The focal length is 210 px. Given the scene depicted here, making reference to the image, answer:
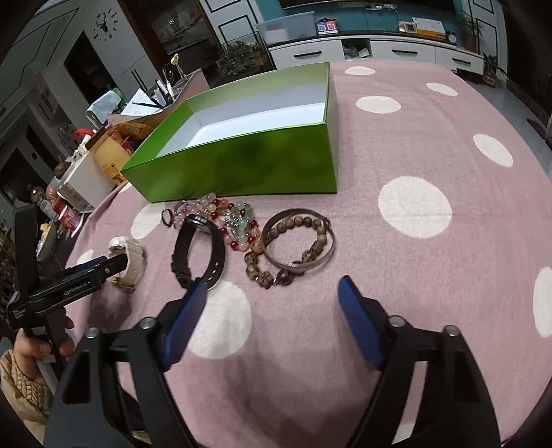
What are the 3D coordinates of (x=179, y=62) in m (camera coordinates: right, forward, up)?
(-1.347, 2.180, 2.325)

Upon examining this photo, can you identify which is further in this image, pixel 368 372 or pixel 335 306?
pixel 335 306

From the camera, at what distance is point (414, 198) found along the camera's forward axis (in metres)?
0.159

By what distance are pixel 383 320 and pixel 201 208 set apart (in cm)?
18.8

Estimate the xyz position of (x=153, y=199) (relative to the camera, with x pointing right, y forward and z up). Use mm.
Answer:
(-177, 278, 36)

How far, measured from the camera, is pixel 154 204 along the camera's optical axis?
0.934 ft

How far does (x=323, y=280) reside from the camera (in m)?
0.149

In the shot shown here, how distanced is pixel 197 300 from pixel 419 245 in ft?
0.521

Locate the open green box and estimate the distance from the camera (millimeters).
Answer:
(242, 165), 186 millimeters

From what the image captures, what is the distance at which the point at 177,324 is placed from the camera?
0.073 m

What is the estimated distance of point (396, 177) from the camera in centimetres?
17.8

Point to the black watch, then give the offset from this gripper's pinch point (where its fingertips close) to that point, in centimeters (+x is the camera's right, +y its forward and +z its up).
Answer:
(198,248), offset (-7.6, 7.6, 1.2)

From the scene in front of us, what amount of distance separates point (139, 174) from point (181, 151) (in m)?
0.095

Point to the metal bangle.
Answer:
[298,241]

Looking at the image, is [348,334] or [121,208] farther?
[121,208]

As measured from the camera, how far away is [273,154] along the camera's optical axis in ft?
0.549

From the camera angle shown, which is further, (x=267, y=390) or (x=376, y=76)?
(x=376, y=76)

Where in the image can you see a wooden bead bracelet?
(262,272)

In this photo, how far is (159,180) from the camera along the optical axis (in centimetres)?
23.2

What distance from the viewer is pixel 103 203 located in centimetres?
34.4

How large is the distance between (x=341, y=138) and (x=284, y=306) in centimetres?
20.2
